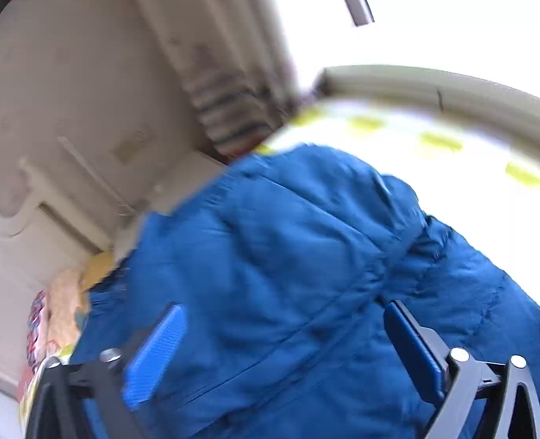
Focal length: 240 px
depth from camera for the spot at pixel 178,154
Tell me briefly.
Close to 101.3 centimetres.
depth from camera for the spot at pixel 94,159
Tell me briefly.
Close to 80.4 centimetres.
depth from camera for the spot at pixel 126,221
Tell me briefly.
Close to 93.3 centimetres.
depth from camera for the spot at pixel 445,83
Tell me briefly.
Close to 21.4 centimetres.
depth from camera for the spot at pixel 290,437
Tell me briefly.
Close to 11.1 centimetres.
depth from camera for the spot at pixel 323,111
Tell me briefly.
Close to 39.3 centimetres.
